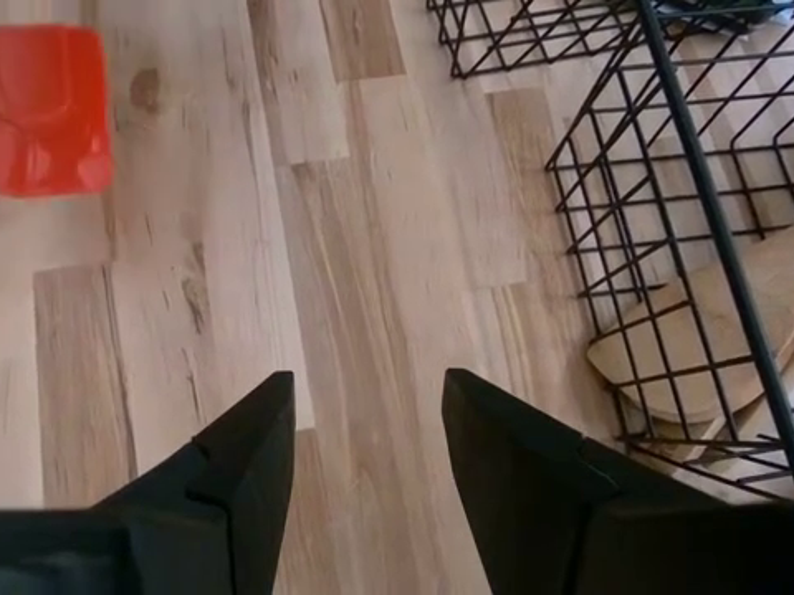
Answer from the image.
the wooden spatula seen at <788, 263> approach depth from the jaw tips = 5.9 in
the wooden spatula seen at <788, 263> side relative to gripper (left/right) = right
